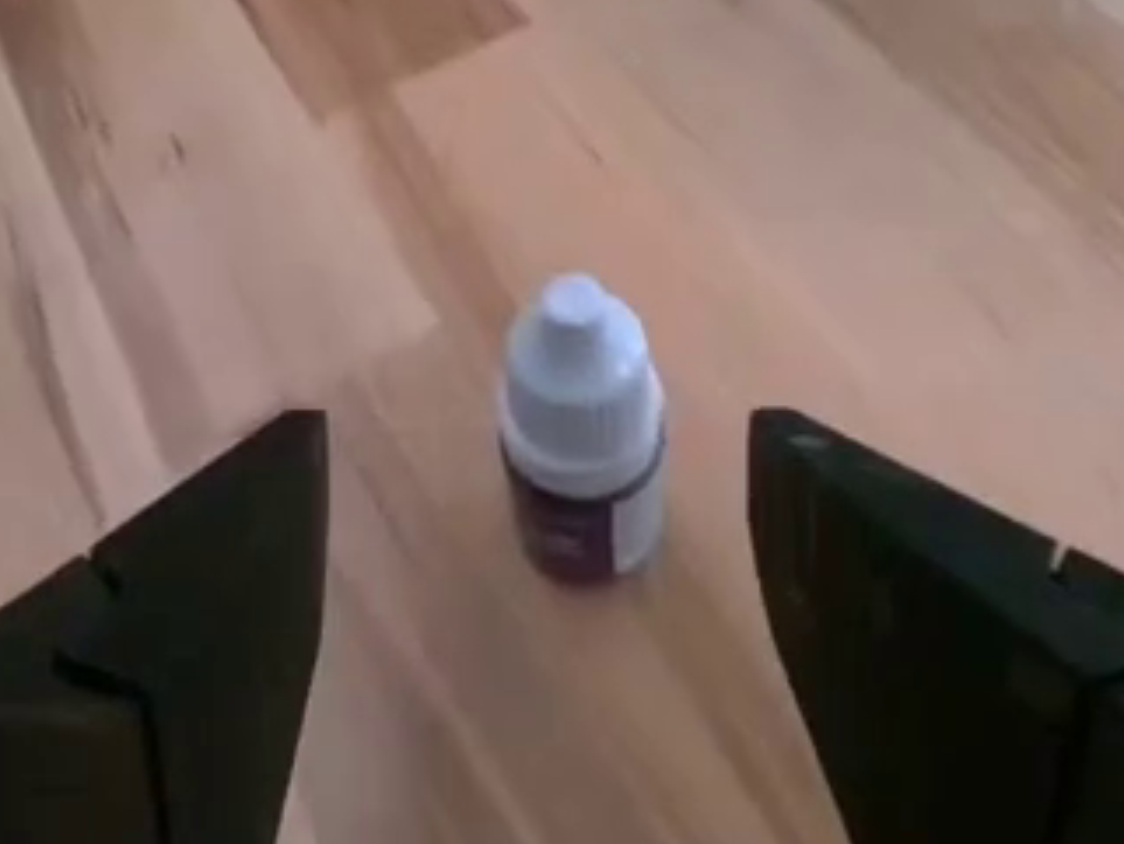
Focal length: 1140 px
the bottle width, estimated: 1.7 cm
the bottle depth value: 11.2 cm
